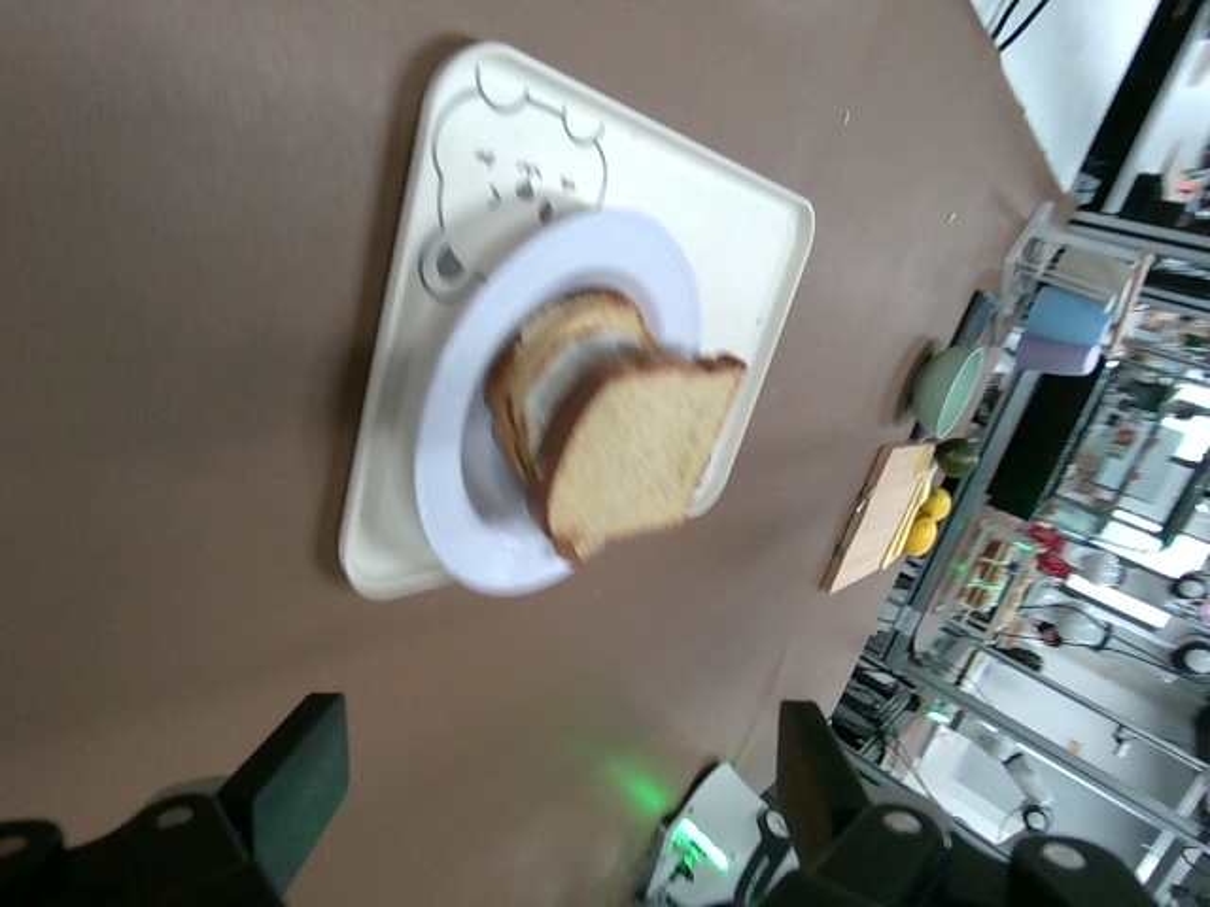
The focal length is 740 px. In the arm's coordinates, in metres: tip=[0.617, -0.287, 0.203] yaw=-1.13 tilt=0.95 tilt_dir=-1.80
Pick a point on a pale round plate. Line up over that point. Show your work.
Pale round plate: at (454, 490)
Spot straight below the gripper: (184, 423)
Gap right in the image ~ 0.100 m
Gap up in the image ~ -0.080 m
Image right, in the arm's axes = (cos(yaw), sin(yaw)) = (cos(-1.13), sin(-1.13)) = (0.427, -0.904)
Image up, in the arm's axes = (-sin(yaw), cos(yaw)) = (0.904, 0.427)
Move = gap right * image right + gap up * image up = 0.100 * (0.427, -0.904) + (-0.080) * (0.904, 0.427) = (-0.030, -0.125) m
Target = tip + move = (0.617, -0.287) + (-0.030, -0.125) = (0.587, -0.412) m
Distance to move = sqrt((-0.030)**2 + (-0.125)**2) = 0.129 m
Lined up to begin with (within 0.02 m)? 0.129 >= 0.02, so no
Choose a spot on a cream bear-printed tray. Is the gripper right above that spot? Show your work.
Cream bear-printed tray: at (757, 210)
Spot straight below the gripper: (184, 423)
Gap right in the image ~ 0.395 m
Gap up in the image ~ -0.011 m (measured in the arm's xy plane; from this camera angle, the point appears above the landing spot)
Image right, in the arm's axes = (cos(yaw), sin(yaw)) = (cos(-1.13), sin(-1.13)) = (0.427, -0.904)
Image up, in the arm's axes = (-sin(yaw), cos(yaw)) = (0.904, 0.427)
Move = gap right * image right + gap up * image up = 0.395 * (0.427, -0.904) + (-0.011) * (0.904, 0.427) = (0.159, -0.362) m
Target = tip + move = (0.617, -0.287) + (0.159, -0.362) = (0.776, -0.649) m
Distance to move = sqrt(0.159**2 + (-0.362)**2) = 0.395 m
Lined up (within 0.02 m)? 0.395 >= 0.02, so no
